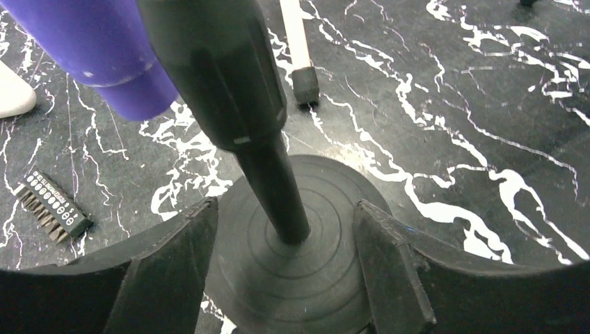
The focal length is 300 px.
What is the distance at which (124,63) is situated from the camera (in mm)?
84

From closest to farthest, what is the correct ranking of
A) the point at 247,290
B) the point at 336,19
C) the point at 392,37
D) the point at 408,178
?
the point at 247,290, the point at 408,178, the point at 392,37, the point at 336,19

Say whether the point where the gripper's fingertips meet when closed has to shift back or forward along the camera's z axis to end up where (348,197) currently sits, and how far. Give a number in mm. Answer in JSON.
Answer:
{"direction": "forward", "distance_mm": 21}

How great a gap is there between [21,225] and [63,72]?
0.580 ft

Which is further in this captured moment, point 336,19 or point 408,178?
point 336,19

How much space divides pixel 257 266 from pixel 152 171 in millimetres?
119

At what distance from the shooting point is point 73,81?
0.301 m

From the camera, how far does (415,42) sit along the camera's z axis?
257 millimetres

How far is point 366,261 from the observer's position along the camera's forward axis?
13.0 cm

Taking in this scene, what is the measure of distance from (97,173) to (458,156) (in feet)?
0.856

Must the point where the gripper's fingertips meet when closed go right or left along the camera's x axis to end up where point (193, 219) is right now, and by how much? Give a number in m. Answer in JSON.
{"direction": "left", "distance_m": 0.035}

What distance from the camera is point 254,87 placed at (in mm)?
65

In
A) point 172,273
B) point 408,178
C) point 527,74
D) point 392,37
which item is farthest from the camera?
point 392,37

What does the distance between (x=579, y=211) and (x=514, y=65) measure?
12.1cm

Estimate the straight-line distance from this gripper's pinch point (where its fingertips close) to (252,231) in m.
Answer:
0.028

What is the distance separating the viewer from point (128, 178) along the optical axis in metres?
0.224

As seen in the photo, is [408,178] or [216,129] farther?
[408,178]

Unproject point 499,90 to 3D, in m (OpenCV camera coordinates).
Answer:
(0.153, -0.058, 0.217)

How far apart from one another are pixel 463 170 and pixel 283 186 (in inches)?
5.44

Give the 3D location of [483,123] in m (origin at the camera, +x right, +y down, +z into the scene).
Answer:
(0.133, -0.032, 0.204)

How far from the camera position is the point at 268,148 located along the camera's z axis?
0.279 feet

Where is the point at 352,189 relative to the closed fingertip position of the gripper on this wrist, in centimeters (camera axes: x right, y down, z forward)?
(3.9, -0.6, 2.5)

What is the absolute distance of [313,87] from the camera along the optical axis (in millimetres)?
224

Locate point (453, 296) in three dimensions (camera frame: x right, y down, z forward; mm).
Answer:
(34, 26, 61)

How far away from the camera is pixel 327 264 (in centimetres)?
15.2

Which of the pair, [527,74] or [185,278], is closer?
[185,278]

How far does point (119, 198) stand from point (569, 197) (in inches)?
11.23
